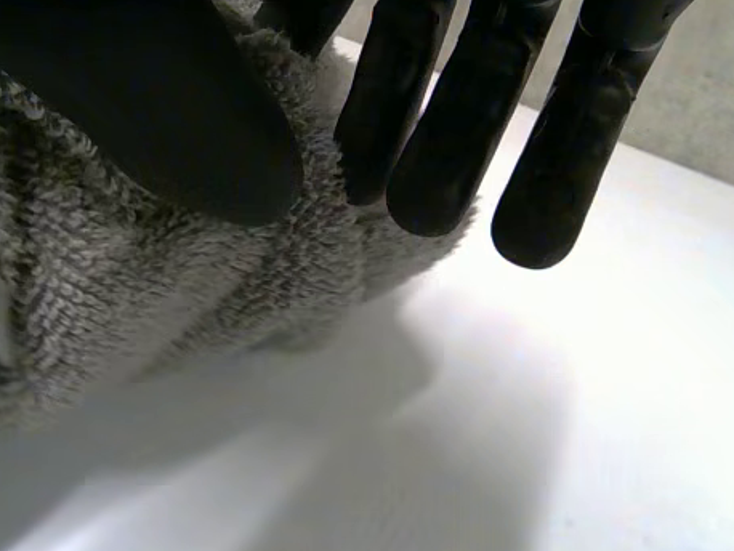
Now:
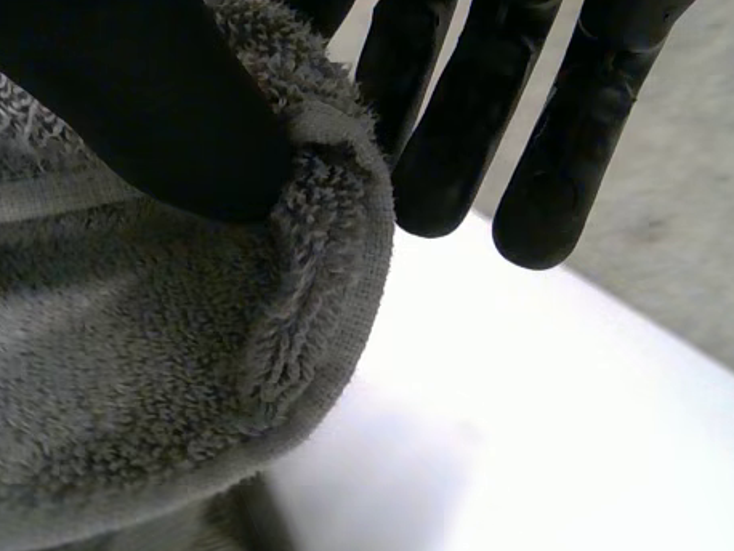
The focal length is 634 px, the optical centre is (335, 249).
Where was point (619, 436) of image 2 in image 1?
[601, 227]
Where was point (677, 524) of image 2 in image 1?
[658, 286]
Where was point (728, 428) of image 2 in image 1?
[704, 216]
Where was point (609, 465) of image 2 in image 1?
[593, 247]
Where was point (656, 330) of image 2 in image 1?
[633, 151]
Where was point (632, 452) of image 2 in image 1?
[614, 238]
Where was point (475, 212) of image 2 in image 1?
hidden
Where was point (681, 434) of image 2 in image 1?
[660, 223]
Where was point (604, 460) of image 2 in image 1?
[589, 245]
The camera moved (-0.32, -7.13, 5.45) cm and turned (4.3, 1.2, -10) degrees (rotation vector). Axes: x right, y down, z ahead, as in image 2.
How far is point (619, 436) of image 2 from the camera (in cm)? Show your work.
Match in image 1: (601, 227)
Lens distortion: small
Without the rotation = (601, 227) rotated by (-4.3, -1.2, 10) degrees = (582, 319)
Parallax in y = 319 - 436 = -117 px
Pixels from centre = 319 - 249 = 70 px
Depth = (focal length * move down - pixels from centre * move ahead) / parallax = (634 * (-7.13) - 70 * 5.45) / (-117) = (-4520.42 - 381.5) / (-117) = -4901.92 / (-117) = 41.9 cm
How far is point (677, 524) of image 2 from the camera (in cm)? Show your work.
Match in image 1: (658, 286)
Lens distortion: small
Without the rotation = (658, 286) rotated by (-4.3, -1.2, 10) degrees = (629, 388)
Parallax in y = 388 - 524 = -136 px
Pixels from centre = 388 - 249 = 139 px
Depth = (focal length * move down - pixels from centre * move ahead) / parallax = (634 * (-7.13) - 139 * 5.45) / (-136) = (-4520.42 - 757.55) / (-136) = -5277.97 / (-136) = 38.8 cm
